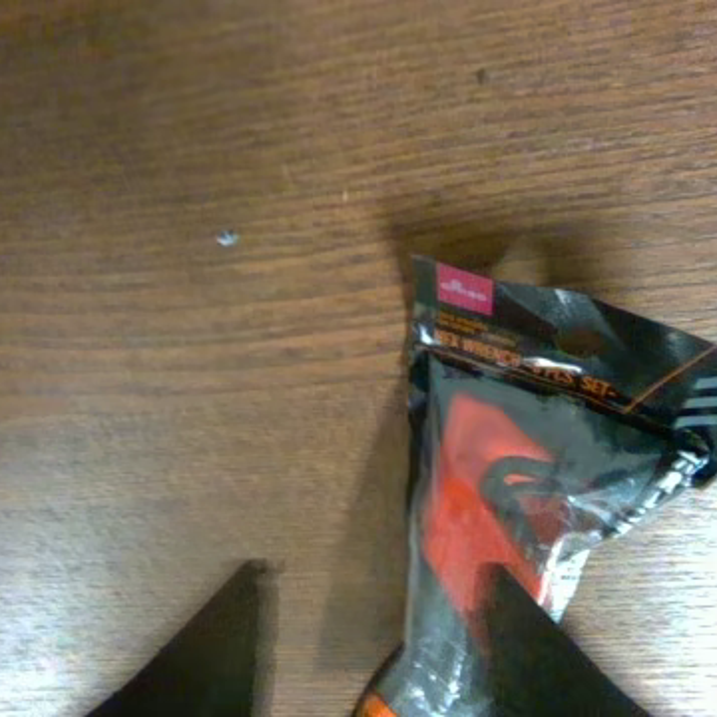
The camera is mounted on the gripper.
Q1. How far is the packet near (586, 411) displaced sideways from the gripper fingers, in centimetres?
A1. right: 4.6 cm

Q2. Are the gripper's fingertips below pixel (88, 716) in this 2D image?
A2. no

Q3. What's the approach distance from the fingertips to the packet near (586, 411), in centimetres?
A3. 5.0 cm

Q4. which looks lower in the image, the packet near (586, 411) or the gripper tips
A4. the gripper tips

